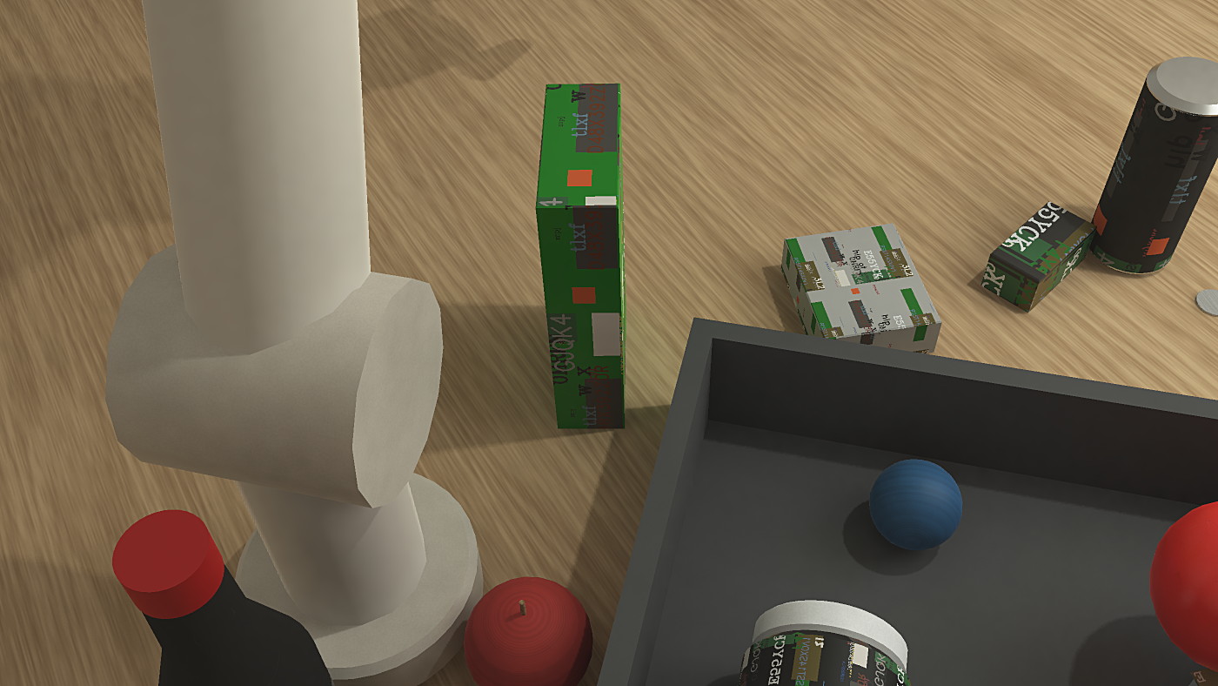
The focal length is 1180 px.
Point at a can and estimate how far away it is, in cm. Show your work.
Position in the image: (1159, 167)
Edges: (1123, 272), (1204, 59)
Size in the image = sqrt((1204 - 1123)^2 + (272 - 59)^2) = 228 px
True size ≈ 13.8 cm
Depth = focal length * true size / size in the image = 1180 * 13.8 / 228 = 71.4 cm
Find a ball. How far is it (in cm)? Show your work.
Position in the image: (915, 504)
Edges: (869, 504), (961, 504)
Size in the image = 961 - 869 = 92 px
True size ≈ 4.6 cm
Depth = focal length * true size / size in the image = 1180 * 4.6 / 92 = 59.0 cm
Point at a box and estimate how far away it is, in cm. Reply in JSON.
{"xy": [584, 252], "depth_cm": 57.7}
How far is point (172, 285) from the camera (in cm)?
45.0
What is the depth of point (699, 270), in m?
0.769
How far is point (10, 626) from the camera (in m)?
0.613
